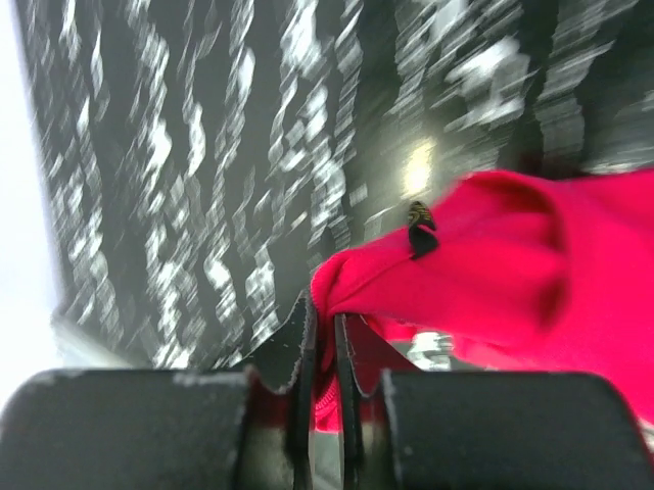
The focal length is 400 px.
Query: the depth at the point at column 569, row 22?
Result: Depth: 207 millimetres.
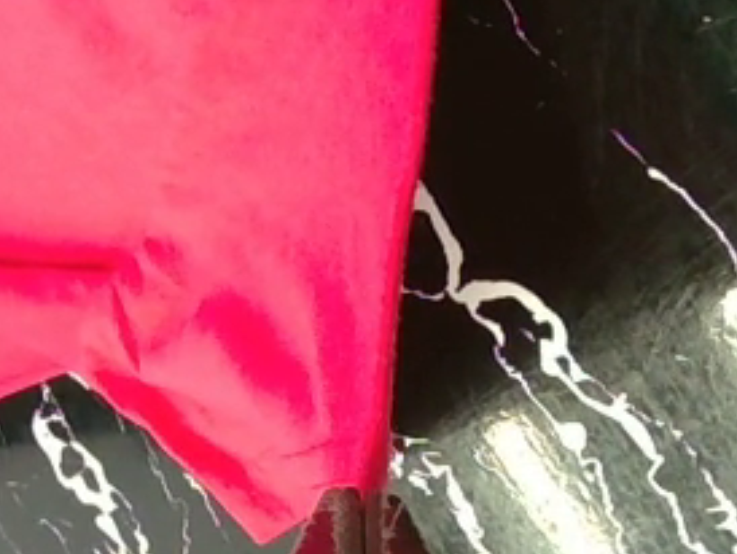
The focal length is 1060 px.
Query: the depth at the point at column 603, row 506?
Result: Depth: 233 millimetres.
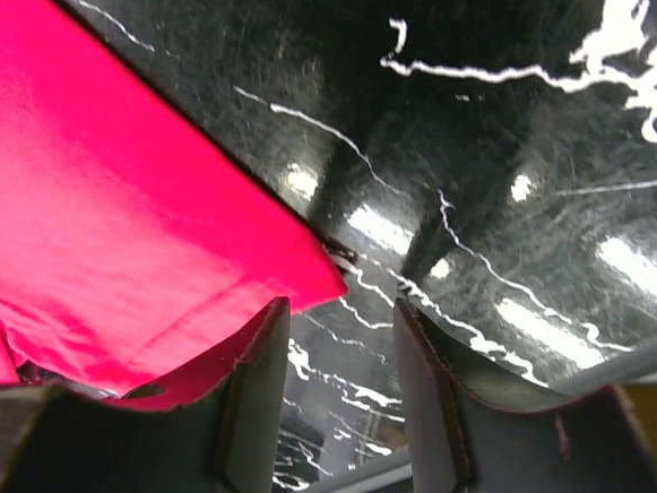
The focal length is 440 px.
Query: the depth at the point at column 321, row 97?
Result: Depth: 111 millimetres.
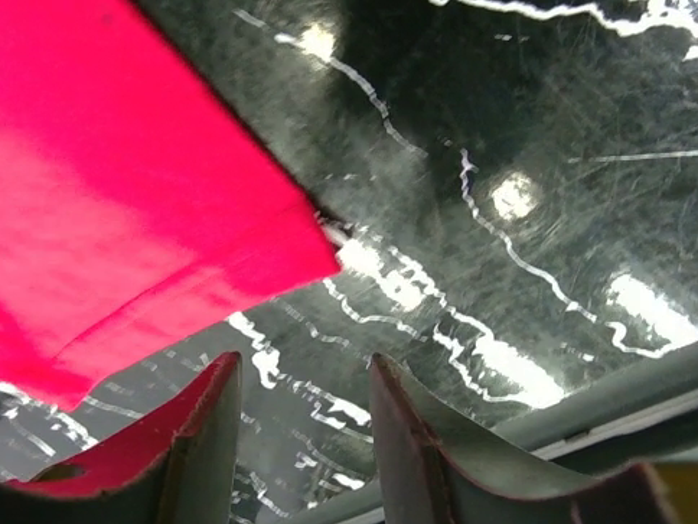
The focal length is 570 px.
Query: the depth at the point at column 541, row 324?
Result: Depth: 169 millimetres.
